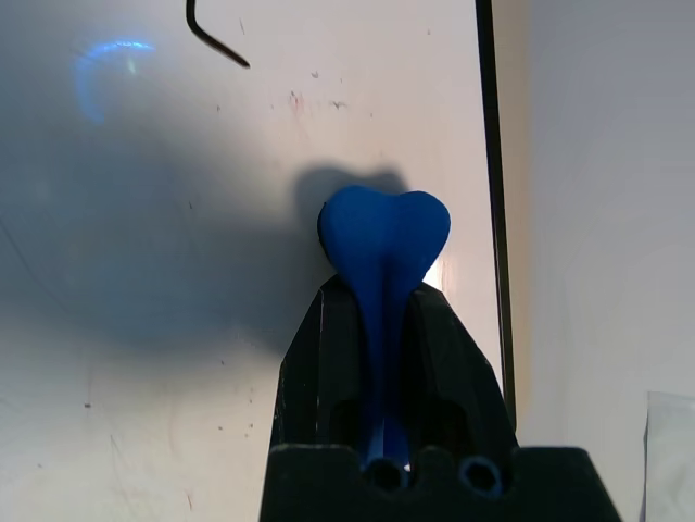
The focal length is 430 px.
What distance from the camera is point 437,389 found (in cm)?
8.2

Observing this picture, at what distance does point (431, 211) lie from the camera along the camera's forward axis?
4.63 inches

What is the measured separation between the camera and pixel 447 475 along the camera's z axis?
0.061 m

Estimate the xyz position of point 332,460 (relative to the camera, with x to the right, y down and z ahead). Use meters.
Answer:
(-0.001, 0.029, 0.062)

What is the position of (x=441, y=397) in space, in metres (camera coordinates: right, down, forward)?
(0.019, 0.026, 0.080)

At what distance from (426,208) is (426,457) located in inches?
2.77

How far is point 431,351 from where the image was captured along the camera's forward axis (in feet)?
0.296

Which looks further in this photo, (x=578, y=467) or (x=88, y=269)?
(x=88, y=269)

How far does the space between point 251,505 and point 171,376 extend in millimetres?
62

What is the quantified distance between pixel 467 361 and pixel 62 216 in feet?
0.360

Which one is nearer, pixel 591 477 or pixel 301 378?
pixel 591 477

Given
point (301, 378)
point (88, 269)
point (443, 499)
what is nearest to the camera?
point (443, 499)

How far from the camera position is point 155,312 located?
0.429 feet

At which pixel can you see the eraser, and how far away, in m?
[383,233], 0.114 m

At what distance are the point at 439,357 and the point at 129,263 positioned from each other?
9.2cm

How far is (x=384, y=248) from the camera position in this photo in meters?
0.114

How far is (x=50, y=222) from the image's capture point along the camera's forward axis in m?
0.114

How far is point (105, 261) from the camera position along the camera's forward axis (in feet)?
0.399
